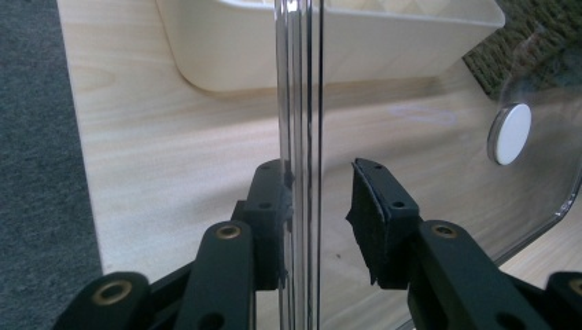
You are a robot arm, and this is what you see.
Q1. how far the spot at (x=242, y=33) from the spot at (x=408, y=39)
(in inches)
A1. 5.4 inches.

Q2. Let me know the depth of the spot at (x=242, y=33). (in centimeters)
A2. 15.9 centimeters.

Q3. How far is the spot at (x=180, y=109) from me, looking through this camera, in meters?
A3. 0.190 meters.

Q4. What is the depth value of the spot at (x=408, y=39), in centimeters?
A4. 22.7 centimeters.

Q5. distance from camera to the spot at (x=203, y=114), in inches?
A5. 7.7 inches.

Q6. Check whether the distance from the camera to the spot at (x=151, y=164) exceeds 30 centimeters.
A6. No.

